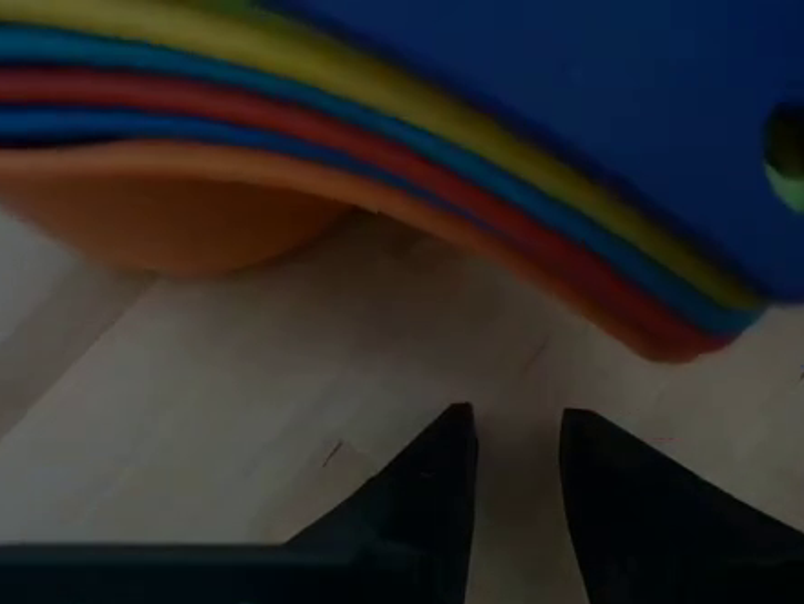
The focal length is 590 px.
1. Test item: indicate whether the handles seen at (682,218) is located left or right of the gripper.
Right
